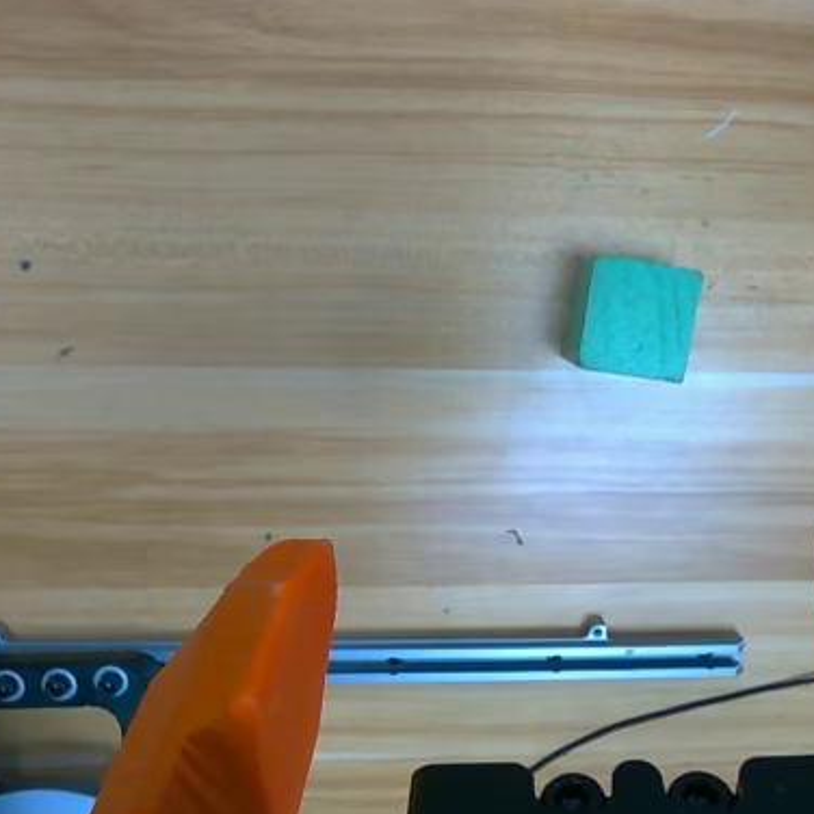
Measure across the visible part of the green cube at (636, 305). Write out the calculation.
Physical size ≈ 3.9 cm
Edges: (625, 372), (643, 263)
Size in pixels = √((643 − 625)² + (372 − 263)²) = 110 px
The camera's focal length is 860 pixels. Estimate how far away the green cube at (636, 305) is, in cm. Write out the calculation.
Depth = focal length × physical size / size in pixels = 860 × 3.9 / 110 = 30.5 cm
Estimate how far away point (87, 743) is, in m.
0.37
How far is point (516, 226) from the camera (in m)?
0.33
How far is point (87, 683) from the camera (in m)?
0.34
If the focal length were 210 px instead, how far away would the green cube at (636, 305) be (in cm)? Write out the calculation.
Depth = focal length × physical size / size in pixels = 210 × 3.9 / 110 = 7.4 cm
